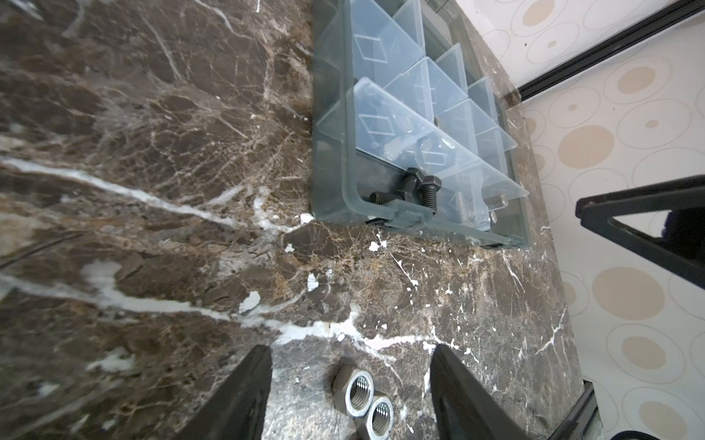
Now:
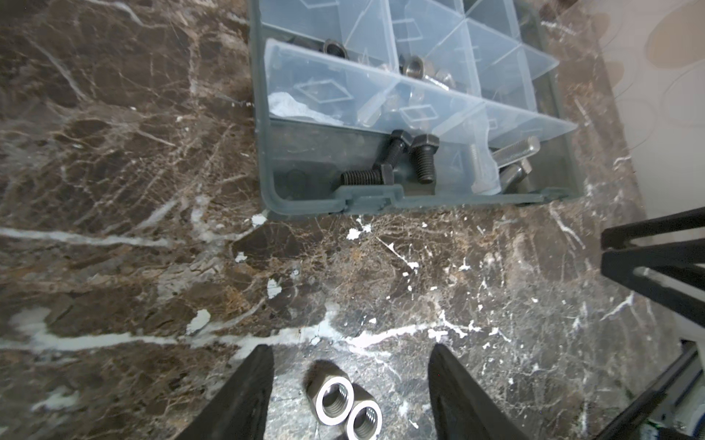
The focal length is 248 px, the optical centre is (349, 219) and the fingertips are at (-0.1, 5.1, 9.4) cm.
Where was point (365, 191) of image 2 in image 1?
[408, 207]
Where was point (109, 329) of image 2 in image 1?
[172, 296]
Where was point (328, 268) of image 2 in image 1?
[354, 273]
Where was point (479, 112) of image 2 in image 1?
[475, 167]
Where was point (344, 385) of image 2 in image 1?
[367, 379]
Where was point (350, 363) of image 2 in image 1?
[366, 363]
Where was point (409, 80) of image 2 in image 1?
[440, 131]
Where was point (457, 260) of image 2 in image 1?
[444, 285]
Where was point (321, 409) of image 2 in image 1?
[349, 400]
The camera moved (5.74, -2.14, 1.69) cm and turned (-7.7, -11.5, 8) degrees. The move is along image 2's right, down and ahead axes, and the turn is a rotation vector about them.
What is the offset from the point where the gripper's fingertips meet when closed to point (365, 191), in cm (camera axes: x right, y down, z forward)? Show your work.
In image 1: (408, 207)
Lens distortion: small
Without the rotation = (408, 207) rotated by (7.7, 11.5, -8) degrees = (461, 158)
Shift in x = 461 - 365 = 96 px
Pixels from centre = 461 - 349 = 112 px
Depth = (focal length * move right - pixels from centre * move ahead) / shift = (248 * 5.74 - 112 * 1.69) / 96 = (1423.52 - 189.28) / 96 = 1234.24 / 96 = 12.9 cm
Right of the camera = (x - centre x) * depth / focal length = (365 - 349) * 12.9 / 248 = 0.8 cm
Down from the camera = (y - centre y) * depth / focal length = (191 - 219) * 12.9 / 248 = -1.5 cm
From the fingertips = (right, down, depth) - fingertips = (0.8, -1.5, 12.9) - (-0.1, 5.1, 9.4) = (0.9, -6.6, 3.5) cm
If I closed now, would that point be between the fingertips? no
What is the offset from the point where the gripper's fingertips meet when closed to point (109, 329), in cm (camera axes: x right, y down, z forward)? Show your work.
In image 1: (172, 296)
Lens distortion: small
Without the rotation = (172, 296) rotated by (7.7, 11.5, -8) degrees = (251, 272)
Shift in x = 251 - 109 = 142 px
Pixels from centre = 251 - 349 = -98 px
Depth = (focal length * move right - pixels from centre * move ahead) / shift = (248 * 5.74 - (-98) * 1.69) / 142 = (1423.52 - (-165.62)) / 142 = 1589.14 / 142 = 11.2 cm
Right of the camera ~ -10.9 cm
Down from the camera ~ 4.7 cm
From the fingertips = (right, down, depth) - fingertips = (-10.9, 4.7, 11.2) - (-0.1, 5.1, 9.4) = (-10.8, -0.4, 1.8) cm
If I closed now, would that point be between the fingertips? no
